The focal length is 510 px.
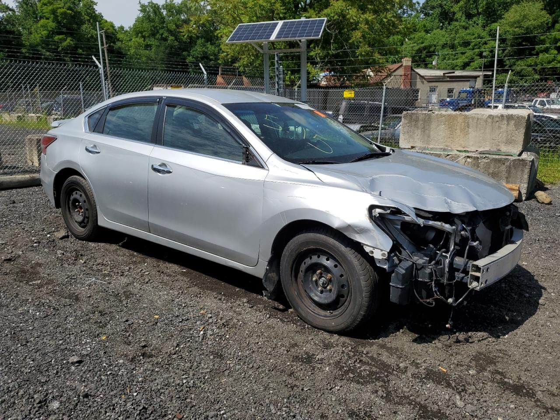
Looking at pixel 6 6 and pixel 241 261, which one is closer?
pixel 241 261

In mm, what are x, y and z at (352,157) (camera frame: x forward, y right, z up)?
(4371, 621, 448)

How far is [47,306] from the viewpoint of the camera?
4109mm

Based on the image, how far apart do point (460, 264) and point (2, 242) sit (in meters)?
4.89

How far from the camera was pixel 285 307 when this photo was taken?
4.19 metres

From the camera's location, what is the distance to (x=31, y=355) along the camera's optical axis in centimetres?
335

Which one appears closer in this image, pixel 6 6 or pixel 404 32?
pixel 404 32

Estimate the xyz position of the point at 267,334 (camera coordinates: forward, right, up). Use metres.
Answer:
(3.72, -0.09, -0.91)

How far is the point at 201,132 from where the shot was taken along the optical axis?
4445 millimetres

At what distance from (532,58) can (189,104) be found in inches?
1994

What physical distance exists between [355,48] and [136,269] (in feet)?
60.2

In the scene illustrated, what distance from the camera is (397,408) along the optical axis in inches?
114

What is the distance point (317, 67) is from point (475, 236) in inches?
737

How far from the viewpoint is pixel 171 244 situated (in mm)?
4582

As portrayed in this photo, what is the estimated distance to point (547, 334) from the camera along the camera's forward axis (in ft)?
12.6

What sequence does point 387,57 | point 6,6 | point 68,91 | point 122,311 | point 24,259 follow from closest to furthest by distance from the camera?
point 122,311, point 24,259, point 68,91, point 387,57, point 6,6

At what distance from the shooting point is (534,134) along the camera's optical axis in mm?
13234

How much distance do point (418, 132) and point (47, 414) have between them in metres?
8.05

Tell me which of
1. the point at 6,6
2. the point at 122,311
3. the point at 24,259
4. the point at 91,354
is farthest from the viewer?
the point at 6,6

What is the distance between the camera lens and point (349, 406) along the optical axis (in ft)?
9.55

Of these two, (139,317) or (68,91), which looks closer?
(139,317)

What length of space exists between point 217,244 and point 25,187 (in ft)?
19.4

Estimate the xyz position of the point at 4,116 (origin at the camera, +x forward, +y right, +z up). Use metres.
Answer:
(17.56, -9.48, 3.22)
